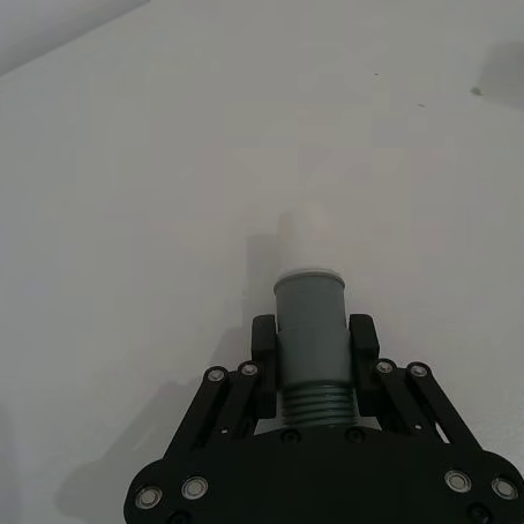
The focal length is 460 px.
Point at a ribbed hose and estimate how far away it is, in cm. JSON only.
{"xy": [312, 404], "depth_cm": 13.6}
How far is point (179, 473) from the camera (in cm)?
9.5
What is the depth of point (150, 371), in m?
0.156
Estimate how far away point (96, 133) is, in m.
0.206
